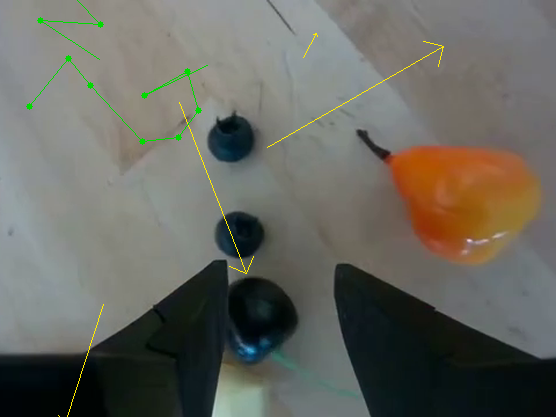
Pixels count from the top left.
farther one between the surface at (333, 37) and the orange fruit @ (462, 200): The surface at (333, 37).
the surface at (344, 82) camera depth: 122 millimeters.
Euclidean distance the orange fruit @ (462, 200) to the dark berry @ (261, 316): 63 millimeters.
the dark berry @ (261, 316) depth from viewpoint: 111 millimeters.
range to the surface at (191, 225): 129 millimeters.
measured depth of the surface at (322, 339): 122 millimeters.
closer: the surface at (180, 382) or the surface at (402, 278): The surface at (180, 382).
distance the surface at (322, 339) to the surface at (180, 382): 71 millimeters.
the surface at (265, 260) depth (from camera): 125 millimeters.
